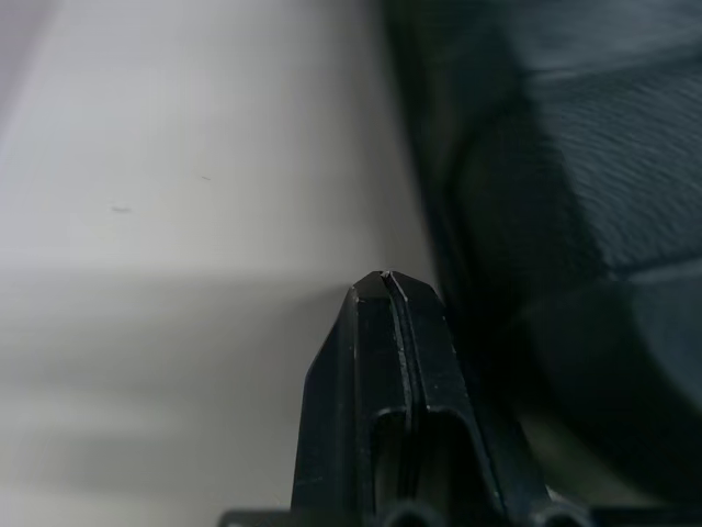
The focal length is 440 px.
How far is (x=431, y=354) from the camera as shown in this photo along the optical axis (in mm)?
65

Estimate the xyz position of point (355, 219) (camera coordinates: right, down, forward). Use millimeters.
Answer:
(1, -11, 105)

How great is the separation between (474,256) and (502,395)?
0.080 ft

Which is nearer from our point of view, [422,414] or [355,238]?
[422,414]

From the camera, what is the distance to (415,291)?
0.247 feet

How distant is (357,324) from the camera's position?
6.9 cm

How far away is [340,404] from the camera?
6.2cm

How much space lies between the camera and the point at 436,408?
5.8cm

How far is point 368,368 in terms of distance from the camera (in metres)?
0.06

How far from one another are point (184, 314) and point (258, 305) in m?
0.02

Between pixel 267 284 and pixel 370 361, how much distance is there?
0.04 metres

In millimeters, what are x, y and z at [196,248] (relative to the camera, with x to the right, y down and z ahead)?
(-37, -4, 104)

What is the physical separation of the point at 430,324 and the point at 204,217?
6.5 cm

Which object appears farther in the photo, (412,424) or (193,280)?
(193,280)

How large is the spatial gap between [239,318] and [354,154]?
0.05 metres

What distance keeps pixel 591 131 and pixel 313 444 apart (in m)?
0.06

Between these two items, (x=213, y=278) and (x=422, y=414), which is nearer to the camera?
(x=422, y=414)

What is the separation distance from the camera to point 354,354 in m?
0.07

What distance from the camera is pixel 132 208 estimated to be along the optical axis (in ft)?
0.36

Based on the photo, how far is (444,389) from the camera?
6.0 centimetres

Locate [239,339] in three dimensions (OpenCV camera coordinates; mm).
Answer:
(-25, 17, 97)
